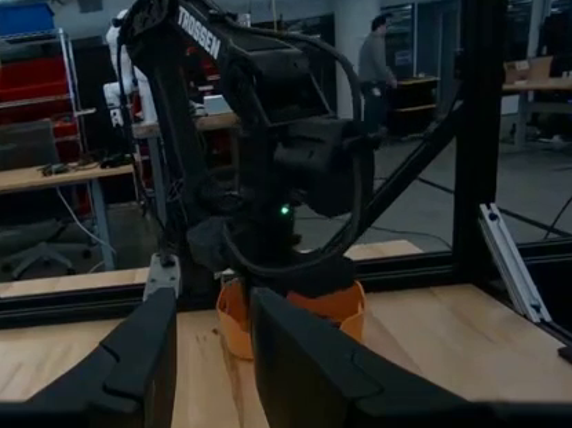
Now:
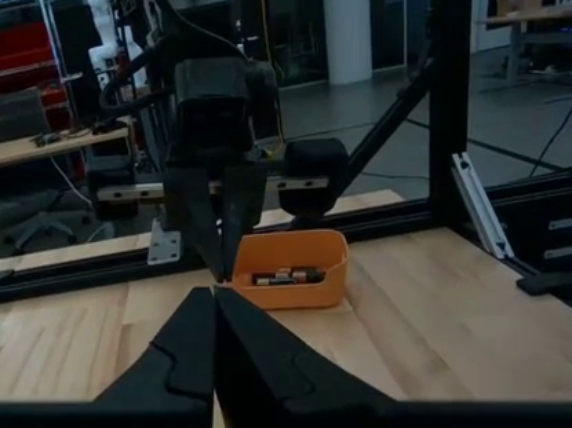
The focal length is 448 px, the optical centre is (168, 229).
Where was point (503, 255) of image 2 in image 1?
[539, 318]
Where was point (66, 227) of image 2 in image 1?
[66, 260]
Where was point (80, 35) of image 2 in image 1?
[97, 73]
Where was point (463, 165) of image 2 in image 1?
[492, 217]
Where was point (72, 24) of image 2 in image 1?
[90, 61]
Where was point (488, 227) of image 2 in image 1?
[521, 286]
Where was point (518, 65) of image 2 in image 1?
[526, 132]
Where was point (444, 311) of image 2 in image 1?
[476, 378]
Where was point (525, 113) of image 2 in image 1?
[534, 179]
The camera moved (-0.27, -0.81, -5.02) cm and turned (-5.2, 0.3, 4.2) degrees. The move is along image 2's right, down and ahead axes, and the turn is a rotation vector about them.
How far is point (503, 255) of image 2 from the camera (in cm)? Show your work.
Match in image 1: (539, 318)
Lens distortion: too large to triangulate
Estimated depth ≈ 54.2 cm
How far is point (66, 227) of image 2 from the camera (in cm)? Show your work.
Match in image 1: (66, 260)
Lens distortion: small
With the camera's turn undone = (66, 260) rotated by (5.2, -0.3, -4.2) degrees = (65, 227)
Parallax in x = 65 - 66 = -1 px, too small to triangulate
Estimated depth ≈ 327.7 cm
